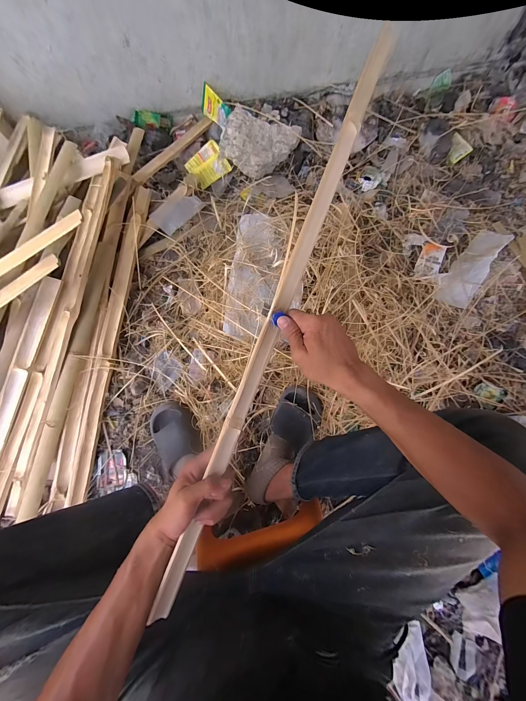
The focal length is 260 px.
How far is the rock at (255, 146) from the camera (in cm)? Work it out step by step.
Opposite edges: (226, 121), (297, 145)
Physical size ≈ 23.2 cm
Apparent size = √((297 − 226)² + (145 − 121)²) = 75 px
Depth = focal length × physical size / apparent size = 260 × 23.2 / 75 = 80.4 cm
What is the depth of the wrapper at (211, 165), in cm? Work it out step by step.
Opposite edges: (195, 184), (229, 161)
Physical size ≈ 13.2 cm
Apparent size = √((229 − 195)² + (184 − 161)²) = 41 px
Depth = focal length × physical size / apparent size = 260 × 13.2 / 41 = 83.7 cm
